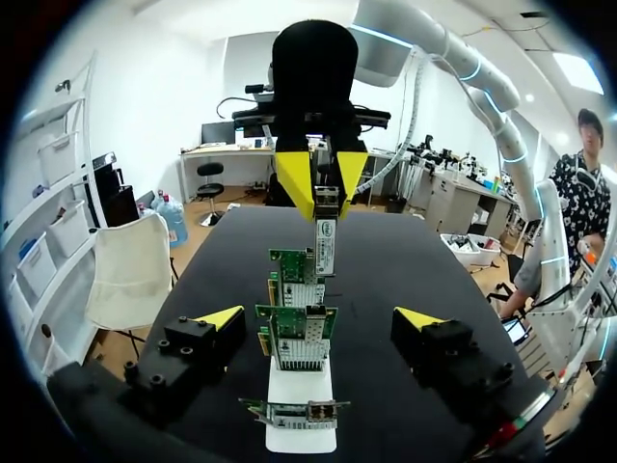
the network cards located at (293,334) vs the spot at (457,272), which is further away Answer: Comparing the network cards located at (293,334) with the spot at (457,272), the object at greater depth is the spot at (457,272).
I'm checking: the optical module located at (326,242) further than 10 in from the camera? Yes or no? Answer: No
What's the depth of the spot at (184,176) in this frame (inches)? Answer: From the viewpoint of this photo, the spot at (184,176) is 89.3 in away.
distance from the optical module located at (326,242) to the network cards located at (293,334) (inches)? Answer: In the real scene, the optical module located at (326,242) and the network cards located at (293,334) are separated by 3.7 in, point to point.
